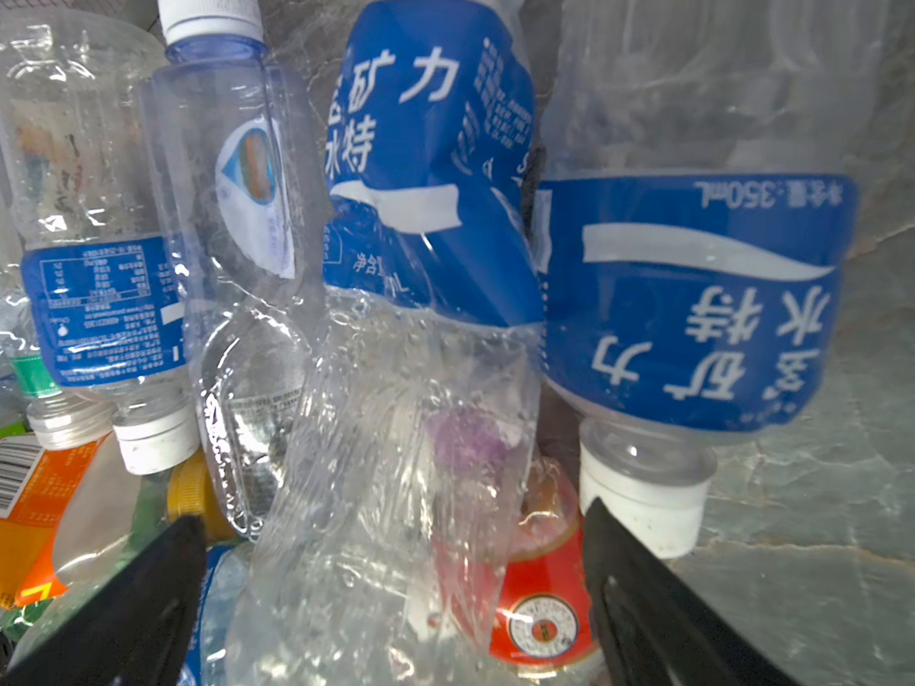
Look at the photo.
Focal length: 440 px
Prompt: is it lined up with the light-blue label at column 687, row 269 within 50 millimeters or not
Yes or no?
Response: no

Prompt: is it lined up with the blue-labelled bottle at column 697, row 209 within 40 millimeters or not
Yes or no?
Response: no

Prompt: Find the distance between the light-blue label at column 687, row 269 and the camera.
Response: The light-blue label at column 687, row 269 appears at a camera distance of 85 millimeters.

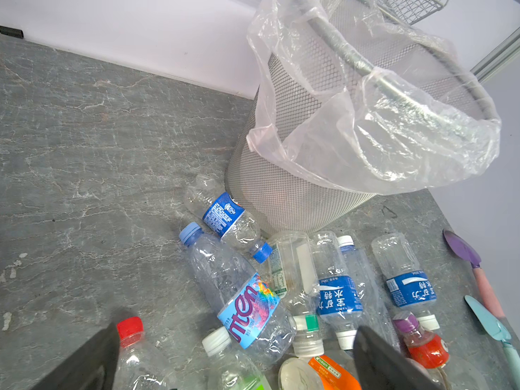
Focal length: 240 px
Prompt: Find the distance between the multicoloured label at column 245, row 314 and the camera.
Response: The multicoloured label at column 245, row 314 appears at a camera distance of 292 millimeters.

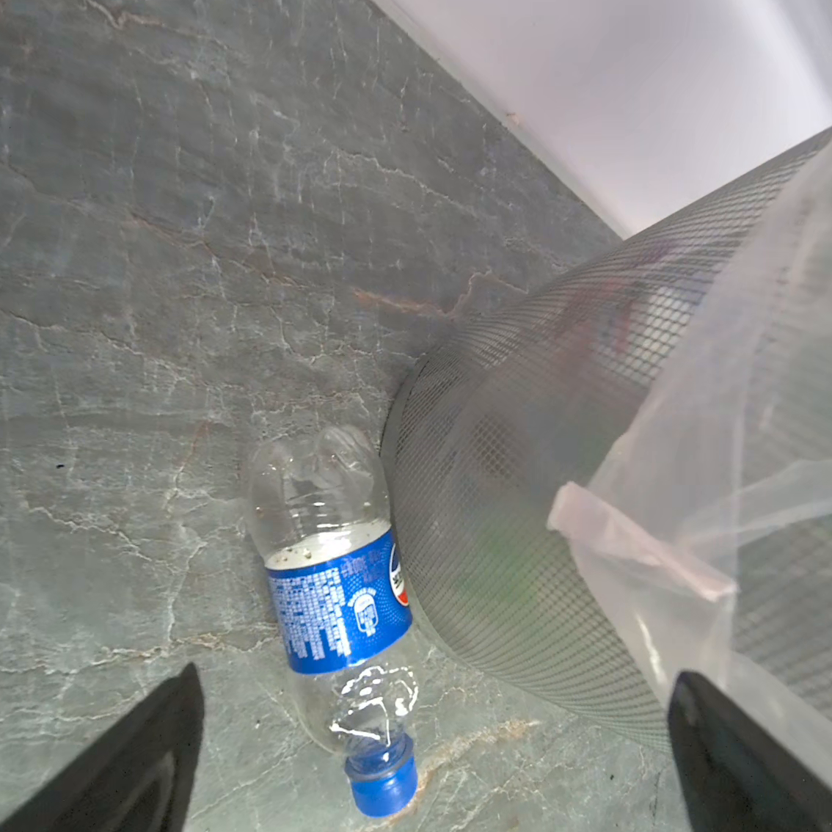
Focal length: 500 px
Prompt: Find the distance between the light-blue label and the camera.
Response: The light-blue label appears at a camera distance of 199 millimeters.

